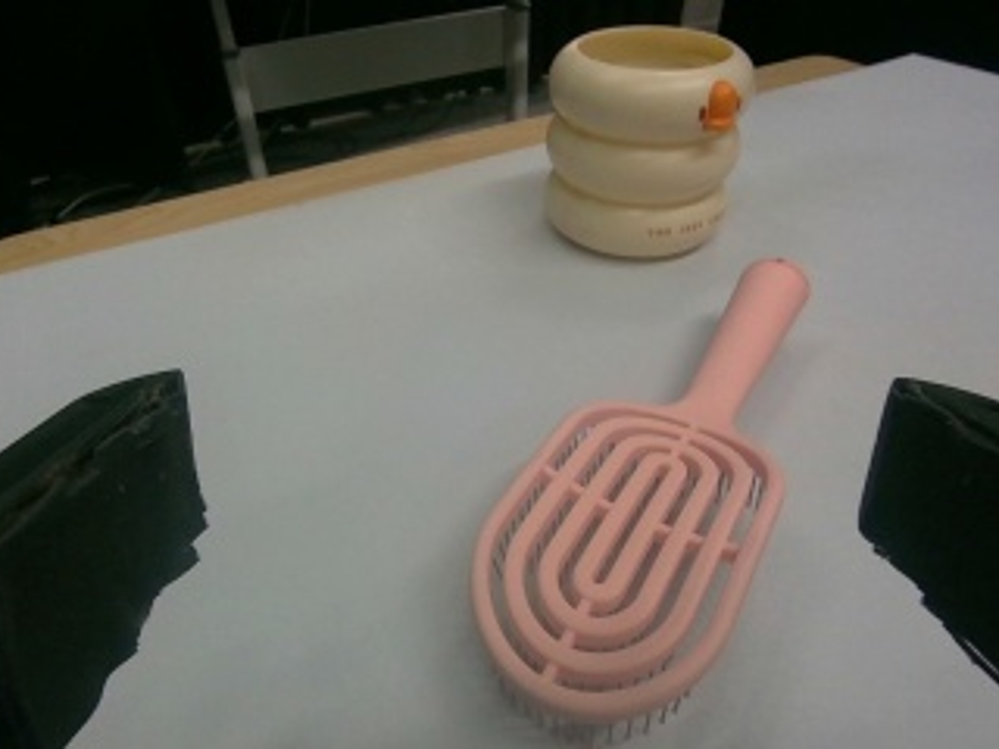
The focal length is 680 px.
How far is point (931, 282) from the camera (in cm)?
35.1
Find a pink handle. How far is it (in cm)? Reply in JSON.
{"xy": [769, 294], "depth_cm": 28.9}
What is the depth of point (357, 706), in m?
0.20
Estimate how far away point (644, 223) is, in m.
0.36
